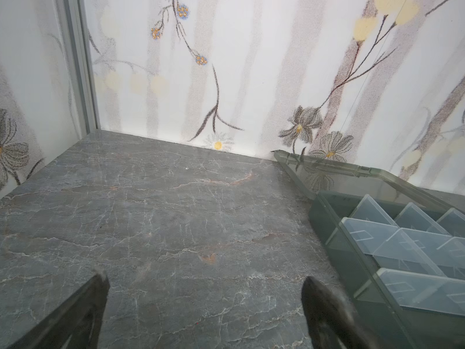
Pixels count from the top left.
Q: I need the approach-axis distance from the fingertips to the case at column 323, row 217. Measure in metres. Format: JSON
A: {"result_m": 0.159}
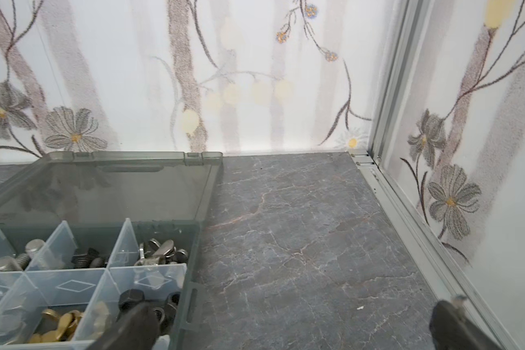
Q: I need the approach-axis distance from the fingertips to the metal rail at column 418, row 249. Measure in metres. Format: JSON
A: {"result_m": 0.239}
